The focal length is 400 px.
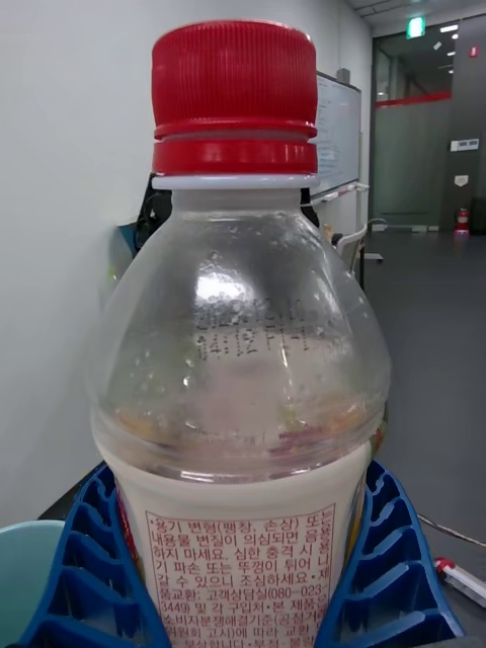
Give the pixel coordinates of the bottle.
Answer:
(238, 354)

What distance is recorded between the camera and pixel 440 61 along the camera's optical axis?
5.111 metres

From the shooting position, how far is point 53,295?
60.62 inches

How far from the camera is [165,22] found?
1900mm

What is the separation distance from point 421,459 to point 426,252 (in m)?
3.737

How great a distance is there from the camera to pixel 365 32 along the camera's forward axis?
16.260ft

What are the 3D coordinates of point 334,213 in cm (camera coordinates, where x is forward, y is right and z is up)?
(398.4, 96.1, 114.4)

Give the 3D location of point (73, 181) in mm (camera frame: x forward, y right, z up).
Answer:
(1559, -652, 575)

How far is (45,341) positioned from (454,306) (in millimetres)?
3040

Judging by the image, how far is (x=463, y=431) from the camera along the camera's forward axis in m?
1.867

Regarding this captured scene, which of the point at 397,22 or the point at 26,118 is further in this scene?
the point at 397,22

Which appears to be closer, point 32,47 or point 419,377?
point 32,47

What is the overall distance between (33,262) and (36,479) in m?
0.852

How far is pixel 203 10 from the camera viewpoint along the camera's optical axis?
84.13 inches

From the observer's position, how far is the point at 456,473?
5.380 feet

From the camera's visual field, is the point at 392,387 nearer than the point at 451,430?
No

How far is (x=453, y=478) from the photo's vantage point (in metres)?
1.619

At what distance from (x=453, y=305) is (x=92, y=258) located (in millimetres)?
2858
